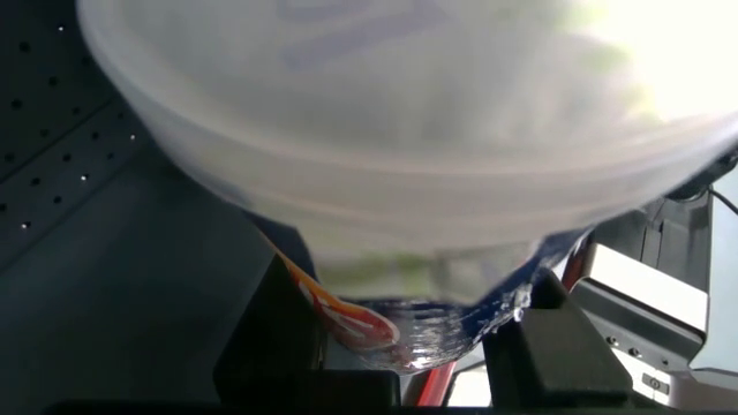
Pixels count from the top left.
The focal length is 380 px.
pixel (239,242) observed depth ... 0.295 m.
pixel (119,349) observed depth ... 0.246 m.
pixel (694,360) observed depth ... 0.440 m.
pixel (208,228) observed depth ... 0.297 m.
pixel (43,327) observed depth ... 0.248 m.
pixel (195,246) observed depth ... 0.288 m.
